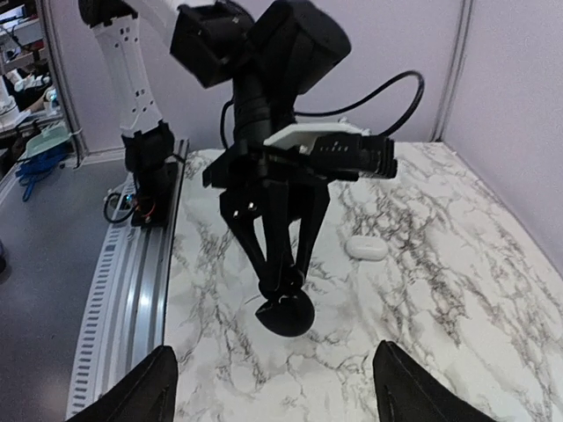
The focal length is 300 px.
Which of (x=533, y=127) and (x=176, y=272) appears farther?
(x=533, y=127)

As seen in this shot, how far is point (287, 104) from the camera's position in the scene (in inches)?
10.00

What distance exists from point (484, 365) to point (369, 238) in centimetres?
26.8

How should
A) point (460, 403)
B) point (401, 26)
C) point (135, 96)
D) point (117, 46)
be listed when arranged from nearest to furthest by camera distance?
point (460, 403) < point (117, 46) < point (135, 96) < point (401, 26)

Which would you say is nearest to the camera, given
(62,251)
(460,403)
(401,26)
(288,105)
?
(460,403)

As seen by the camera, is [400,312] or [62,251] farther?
[62,251]

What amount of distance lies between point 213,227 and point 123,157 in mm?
359

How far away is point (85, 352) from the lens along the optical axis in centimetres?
31.9

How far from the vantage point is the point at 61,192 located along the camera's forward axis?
0.582 m

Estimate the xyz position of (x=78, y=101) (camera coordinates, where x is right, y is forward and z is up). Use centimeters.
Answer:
(-48.1, 61.0, 26.6)

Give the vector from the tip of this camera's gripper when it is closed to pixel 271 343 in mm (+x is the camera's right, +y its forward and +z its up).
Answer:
(-4, 257, -113)

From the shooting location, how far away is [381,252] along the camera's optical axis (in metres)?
0.447

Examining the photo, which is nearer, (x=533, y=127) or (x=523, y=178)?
(x=533, y=127)

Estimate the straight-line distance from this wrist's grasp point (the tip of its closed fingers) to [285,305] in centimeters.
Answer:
11.5

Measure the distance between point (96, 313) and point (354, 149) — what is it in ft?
1.327

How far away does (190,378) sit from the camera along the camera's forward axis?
1.015 feet

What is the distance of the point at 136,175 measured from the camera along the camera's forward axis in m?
0.502

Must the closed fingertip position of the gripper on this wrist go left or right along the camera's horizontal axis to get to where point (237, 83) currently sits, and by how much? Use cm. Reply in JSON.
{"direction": "left", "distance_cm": 3.4}

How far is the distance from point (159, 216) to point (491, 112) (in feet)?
2.602

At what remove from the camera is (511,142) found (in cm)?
54.8

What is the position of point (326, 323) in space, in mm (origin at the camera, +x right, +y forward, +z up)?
(68, 370, -148)

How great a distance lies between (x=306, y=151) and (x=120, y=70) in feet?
1.132

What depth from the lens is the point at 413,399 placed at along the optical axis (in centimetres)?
6.4

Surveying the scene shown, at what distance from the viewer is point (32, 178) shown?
24.03 inches

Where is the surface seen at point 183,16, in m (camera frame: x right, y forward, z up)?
(-0.086, 0.239, 0.183)

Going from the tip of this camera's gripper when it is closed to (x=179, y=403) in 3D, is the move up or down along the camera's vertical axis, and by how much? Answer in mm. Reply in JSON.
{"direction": "down", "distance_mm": 168}

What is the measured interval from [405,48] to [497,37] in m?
0.252
